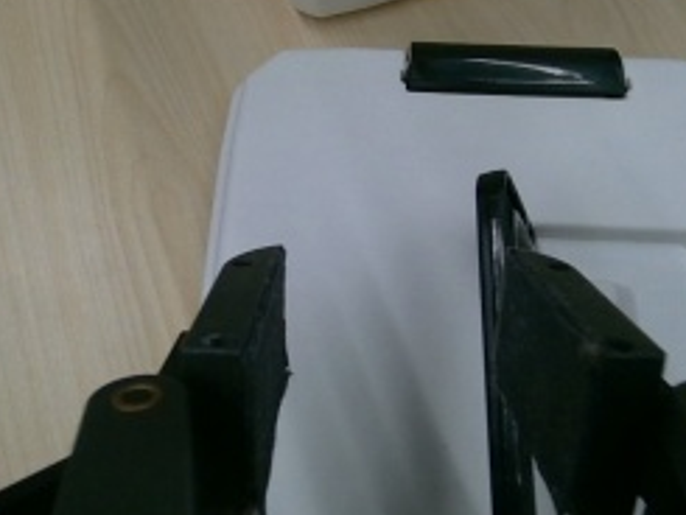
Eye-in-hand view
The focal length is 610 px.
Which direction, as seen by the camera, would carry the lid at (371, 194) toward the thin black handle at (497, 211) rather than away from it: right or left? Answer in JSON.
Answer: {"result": "right"}
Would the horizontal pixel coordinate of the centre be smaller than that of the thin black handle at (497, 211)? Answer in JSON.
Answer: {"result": "yes"}
